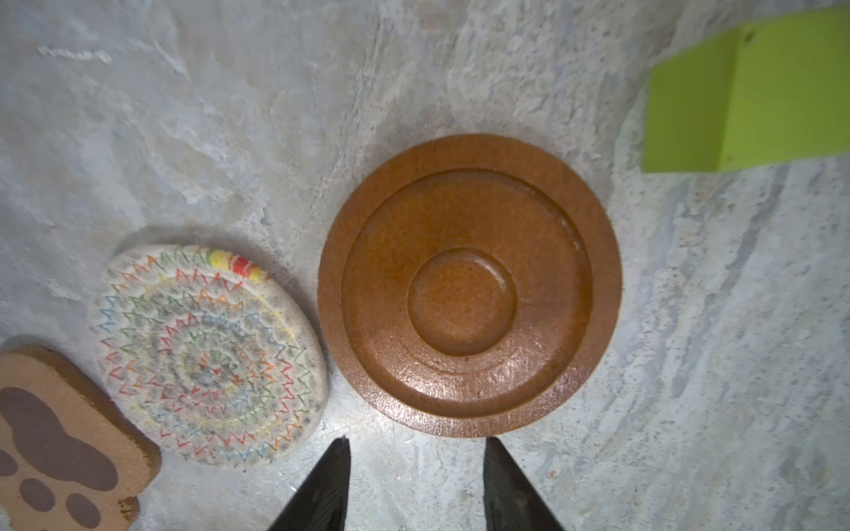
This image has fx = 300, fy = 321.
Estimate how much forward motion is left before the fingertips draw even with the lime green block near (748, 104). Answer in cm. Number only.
1.9
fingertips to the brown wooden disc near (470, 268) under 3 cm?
no
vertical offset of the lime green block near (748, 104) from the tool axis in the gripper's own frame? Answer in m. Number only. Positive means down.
-0.091
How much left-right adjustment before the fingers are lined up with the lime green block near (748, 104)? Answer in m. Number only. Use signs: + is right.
0.079
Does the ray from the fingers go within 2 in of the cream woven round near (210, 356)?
no
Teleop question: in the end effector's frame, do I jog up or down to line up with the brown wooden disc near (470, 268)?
up
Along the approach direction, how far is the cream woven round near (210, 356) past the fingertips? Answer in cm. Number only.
4.3
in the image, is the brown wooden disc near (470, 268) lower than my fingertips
no
